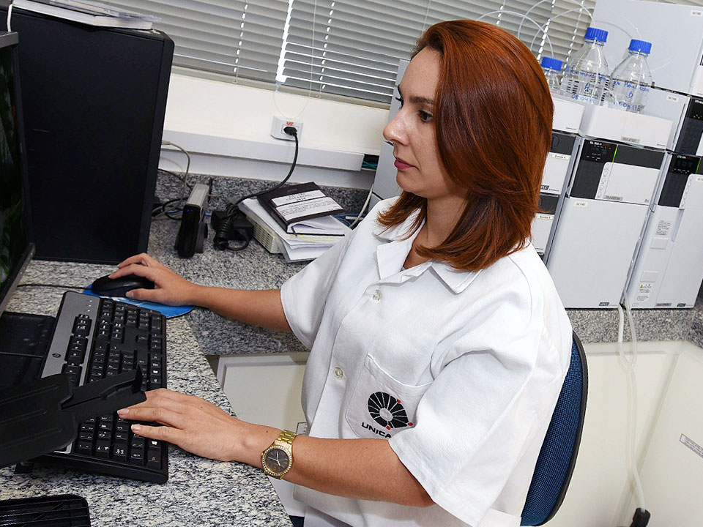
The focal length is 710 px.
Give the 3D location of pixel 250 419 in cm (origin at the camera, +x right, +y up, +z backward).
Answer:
(-22, -34, -153)

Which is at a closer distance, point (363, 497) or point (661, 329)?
point (363, 497)

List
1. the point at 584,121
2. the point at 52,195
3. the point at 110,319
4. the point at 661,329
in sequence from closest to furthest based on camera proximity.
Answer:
the point at 110,319, the point at 52,195, the point at 584,121, the point at 661,329

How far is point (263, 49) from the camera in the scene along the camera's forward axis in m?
1.77

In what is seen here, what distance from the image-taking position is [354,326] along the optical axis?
3.21ft

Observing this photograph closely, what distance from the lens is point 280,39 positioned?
5.82ft

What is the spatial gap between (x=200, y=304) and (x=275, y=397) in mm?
392

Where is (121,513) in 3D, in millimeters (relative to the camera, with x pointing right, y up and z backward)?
(-215, -234, -669)

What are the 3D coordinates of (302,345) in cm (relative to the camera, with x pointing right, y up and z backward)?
(-10, -16, -137)

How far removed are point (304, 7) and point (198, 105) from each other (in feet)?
1.18

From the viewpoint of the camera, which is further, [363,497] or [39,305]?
[39,305]

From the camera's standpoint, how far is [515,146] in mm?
865

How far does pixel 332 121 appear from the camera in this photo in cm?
186

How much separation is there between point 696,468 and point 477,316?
1218 millimetres

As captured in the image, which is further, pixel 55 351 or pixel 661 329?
pixel 661 329

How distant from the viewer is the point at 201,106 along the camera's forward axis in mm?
1713

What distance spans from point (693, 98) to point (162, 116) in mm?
1116

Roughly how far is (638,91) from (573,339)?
0.84 meters

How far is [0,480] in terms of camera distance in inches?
27.2

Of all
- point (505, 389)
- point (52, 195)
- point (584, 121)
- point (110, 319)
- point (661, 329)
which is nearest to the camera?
point (505, 389)

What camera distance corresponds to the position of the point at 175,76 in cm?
167

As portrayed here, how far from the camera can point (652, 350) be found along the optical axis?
1779 millimetres

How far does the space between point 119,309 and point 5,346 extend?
0.52 ft
